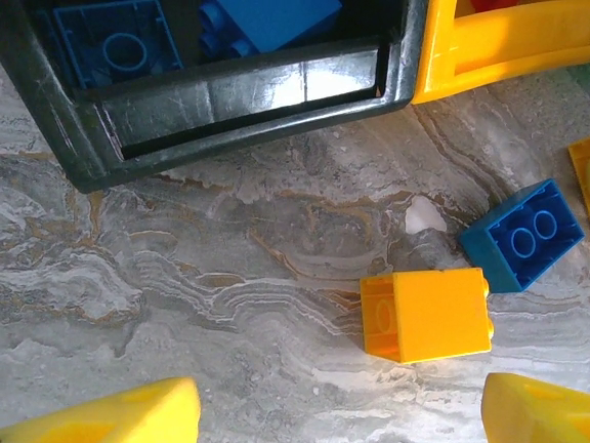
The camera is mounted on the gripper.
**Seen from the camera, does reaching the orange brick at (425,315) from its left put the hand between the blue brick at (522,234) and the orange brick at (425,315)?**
No.

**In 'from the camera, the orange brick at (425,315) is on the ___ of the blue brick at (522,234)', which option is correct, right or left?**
Left.

